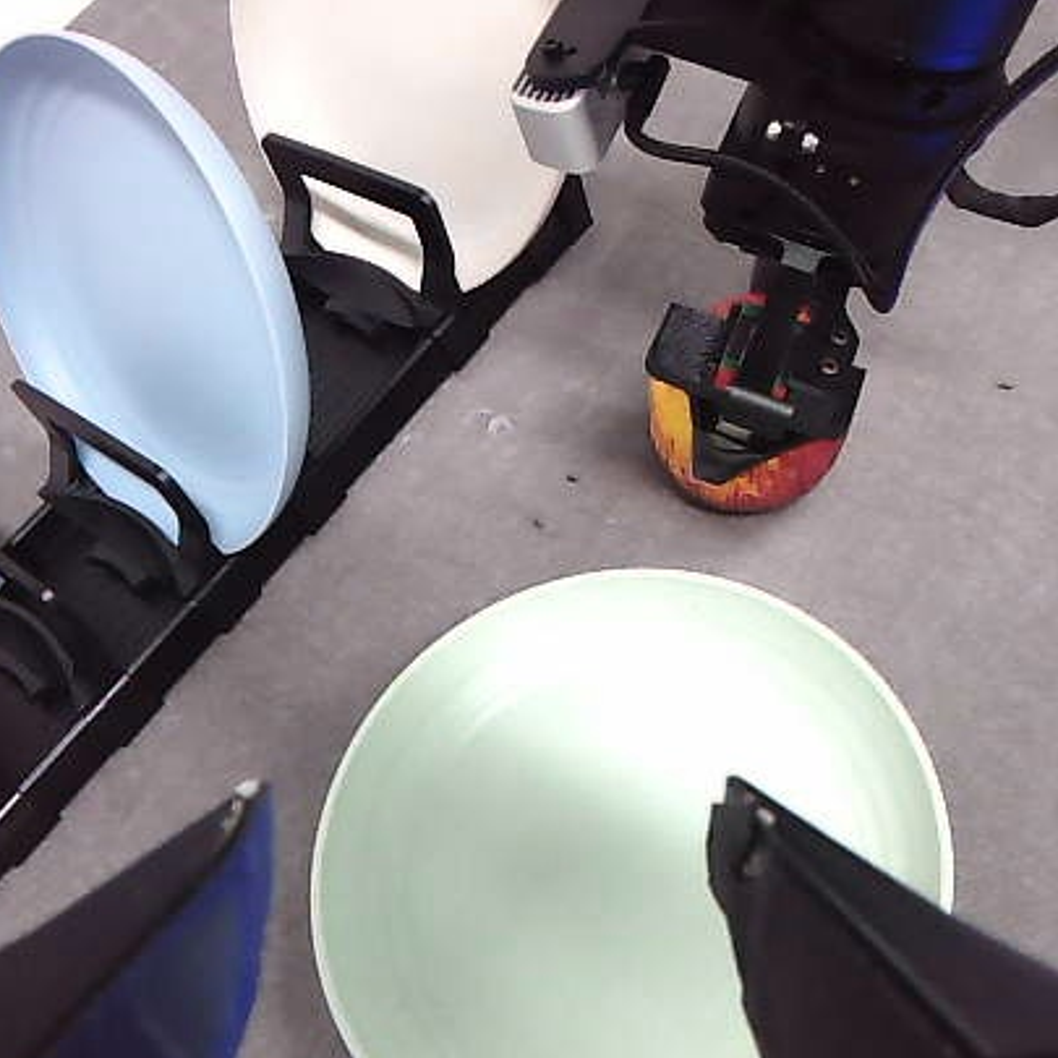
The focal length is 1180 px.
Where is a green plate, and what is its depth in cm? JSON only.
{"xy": [523, 952], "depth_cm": 38.7}
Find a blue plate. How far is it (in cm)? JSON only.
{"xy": [137, 278], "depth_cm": 47.5}
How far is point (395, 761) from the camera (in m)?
0.424
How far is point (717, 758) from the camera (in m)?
0.404
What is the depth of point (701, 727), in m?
0.411
